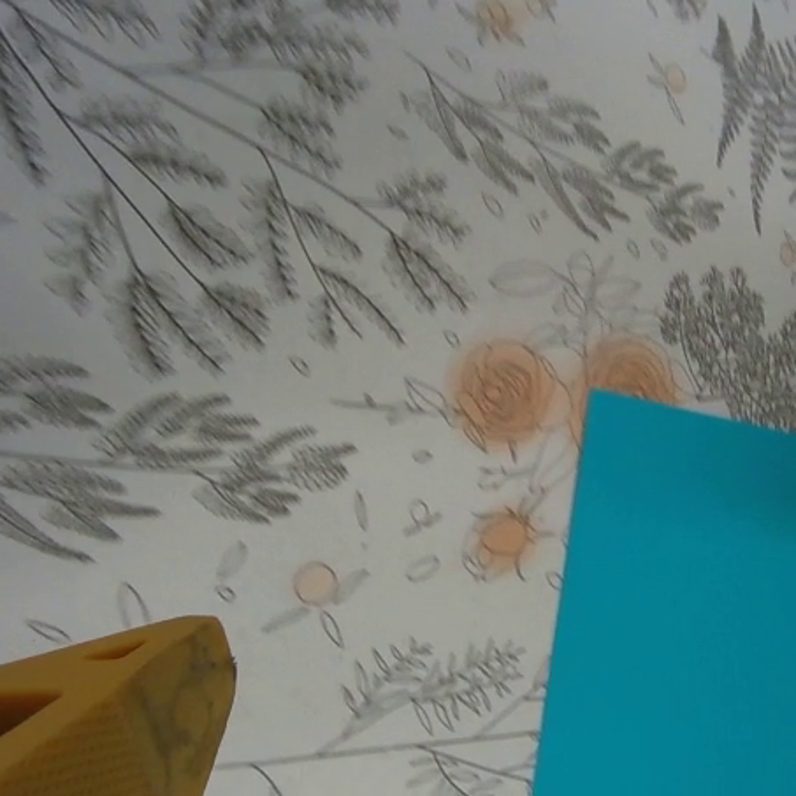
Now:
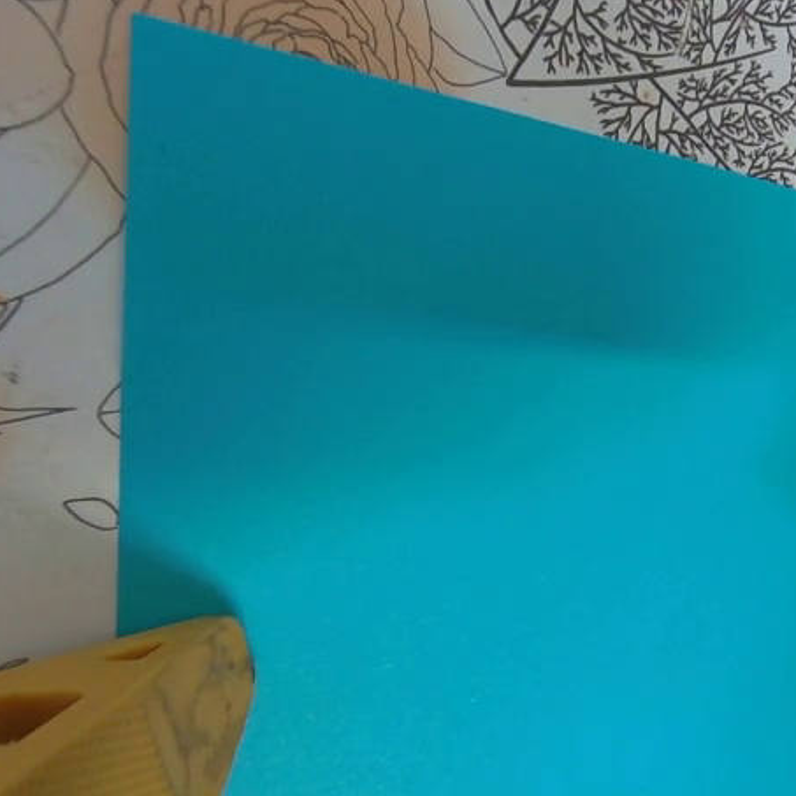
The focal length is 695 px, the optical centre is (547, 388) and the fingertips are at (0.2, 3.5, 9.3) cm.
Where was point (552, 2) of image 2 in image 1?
[711, 367]
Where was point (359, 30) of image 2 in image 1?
[651, 385]
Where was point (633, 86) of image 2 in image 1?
[741, 396]
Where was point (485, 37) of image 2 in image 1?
[689, 382]
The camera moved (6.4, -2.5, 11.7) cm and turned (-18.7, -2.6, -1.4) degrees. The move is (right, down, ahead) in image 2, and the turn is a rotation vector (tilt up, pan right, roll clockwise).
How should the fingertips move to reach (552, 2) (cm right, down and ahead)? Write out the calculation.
Match in image 1: (711, 367)
Lens distortion: small
With the camera's turn undone = (711, 367) rotated by (18.7, 2.6, 1.4) degrees = (760, 132)
Shift in x = 760 − 552 = 208 px
Pixels from centre = 760 − 547 = 213 px
Depth = (focal length × move right − pixels from centre × move ahead) / shift = (695 × 6.4 − 213 × 11.7) / 208 = (4448 − 2492.1) / 208 = 1955.9 / 208 = 9.4 cm
Right of the camera = (x − centre x) × depth / focal length = (552 − 547) × 9.4 / 695 = 0.1 cm
Down from the camera = (y − centre y) × depth / focal length = (2 − 388) × 9.4 / 695 = -5.2 cm
Offset = (right, down, depth) − fingertips = (0.1, -5.2, 9.4) − (0.2, 3.5, 9.3) = (-0.1, -8.7, 0.1) cm
If I closed now, would that point be between the fingertips? no
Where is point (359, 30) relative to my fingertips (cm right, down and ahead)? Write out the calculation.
Match in image 1: (651, 385)
Lens distortion: small
With the camera's turn undone = (651, 385) rotated by (18.7, 2.6, 1.4) degrees = (694, 152)
Shift in x = 694 − 359 = 335 px
Pixels from centre = 694 − 547 = 147 px
Depth = (focal length × move right − pixels from centre × move ahead) / shift = (695 × 6.4 − 147 × 11.7) / 335 = (4448 − 1719.9) / 335 = 2728.1 / 335 = 8.1 cm
Right of the camera = (x − centre x) × depth / focal length = (359 − 547) × 8.1 / 695 = -2.2 cm
Down from the camera = (y − centre y) × depth / focal length = (30 − 388) × 8.1 / 695 = -4.2 cm
Offset = (right, down, depth) − fingertips = (-2.2, -4.2, 8.1) − (0.2, 3.5, 9.3) = (-2.4, -7.7, -1.2) cm
If I closed now, would that point be between the fingertips? no
